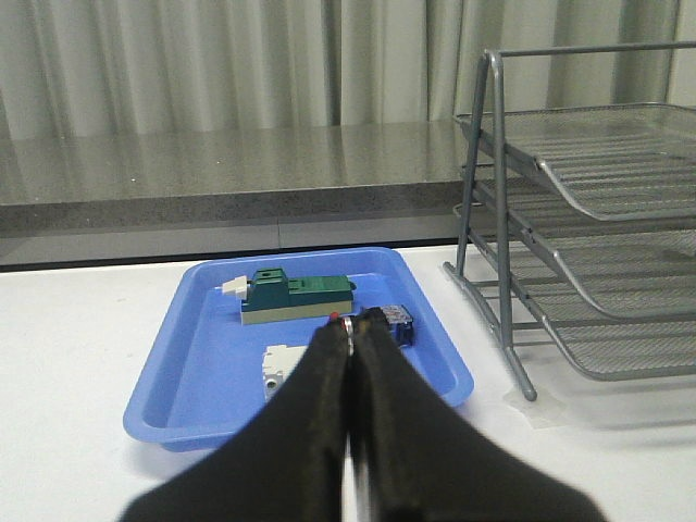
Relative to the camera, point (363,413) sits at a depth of 9.5 cm.
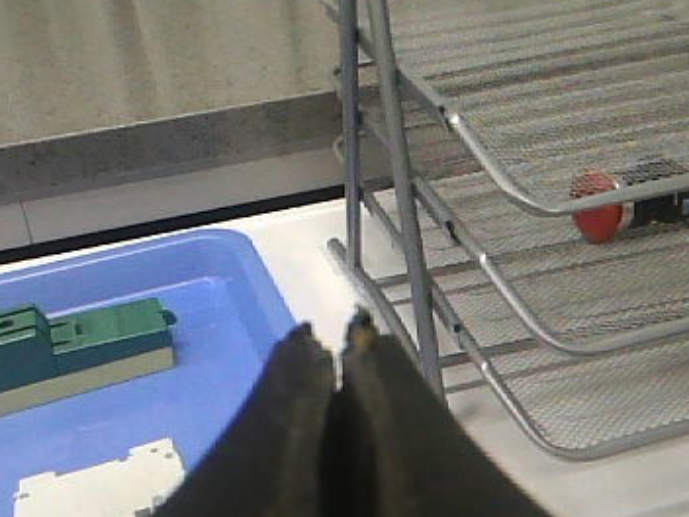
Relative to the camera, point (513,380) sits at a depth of 54.5 cm.
